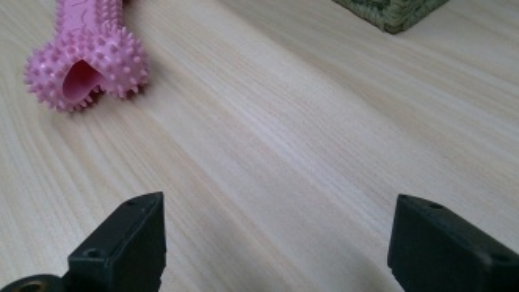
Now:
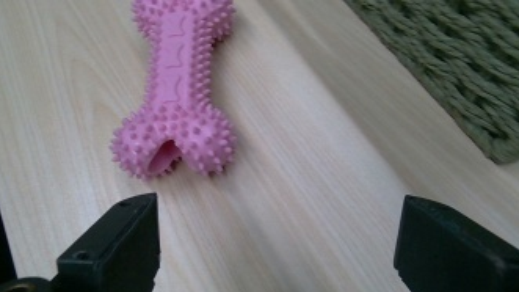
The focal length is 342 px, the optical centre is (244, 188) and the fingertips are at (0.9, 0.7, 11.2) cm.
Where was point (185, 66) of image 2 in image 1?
[90, 0]
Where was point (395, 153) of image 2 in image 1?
[301, 45]
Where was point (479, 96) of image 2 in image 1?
out of view
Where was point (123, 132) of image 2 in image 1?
[33, 60]
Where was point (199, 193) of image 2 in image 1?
[122, 116]
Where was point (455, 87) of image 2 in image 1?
out of view
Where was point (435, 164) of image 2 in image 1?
[338, 46]
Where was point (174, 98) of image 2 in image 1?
[81, 24]
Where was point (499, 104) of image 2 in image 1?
out of view
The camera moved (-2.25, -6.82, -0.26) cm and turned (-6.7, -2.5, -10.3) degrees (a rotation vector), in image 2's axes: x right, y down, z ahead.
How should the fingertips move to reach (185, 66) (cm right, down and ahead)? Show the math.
In image 1: (90, 0)
Lens distortion: small
Corrected for the turn = (90, 0) rotated by (6.7, 2.5, 10.3) degrees = (138, -78)
Parallax in y = -78 - 66 = -144 px
Pixels from centre = -78 - 188 = -266 px
Depth = (focal length * move down - pixels from centre * move ahead) / parallax = (342 * (-6.82) - (-266) * (-0.26)) / (-144) = (-2332.44 - 69.16) / (-144) = -2401.6 / (-144) = 16.7 cm
Right of the camera = (x - centre x) * depth / focal length = (185 - 244) * 16.7 / 342 = -2.9 cm
Down from the camera = (y - centre y) * depth / focal length = (66 - 188) * 16.7 / 342 = -6.0 cm
Offset = (right, down, depth) - fingertips = (-2.9, -6.0, 16.7) - (0.9, 0.7, 11.2) = (-3.8, -6.7, 5.5) cm
Between the fingers? no
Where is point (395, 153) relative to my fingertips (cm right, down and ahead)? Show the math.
In image 1: (301, 45)
Lens distortion: small
Corrected for the turn = (301, 45) rotated by (6.7, 2.5, 10.3) degrees = (350, 9)
Parallax in y = 9 - 153 = -144 px
Pixels from centre = 9 - 188 = -179 px
Depth = (focal length * move down - pixels from centre * move ahead) / parallax = (342 * (-6.82) - (-179) * (-0.26)) / (-144) = (-2332.44 - 46.54) / (-144) = -2378.98 / (-144) = 16.5 cm
Right of the camera = (x - centre x) * depth / focal length = (395 - 244) * 16.5 / 342 = 7.3 cm
Down from the camera = (y - centre y) * depth / focal length = (153 - 188) * 16.5 / 342 = -1.7 cm
Offset = (right, down, depth) - fingertips = (7.3, -1.7, 16.5) - (0.9, 0.7, 11.2) = (6.4, -2.4, 5.3) cm
Between the fingers? no
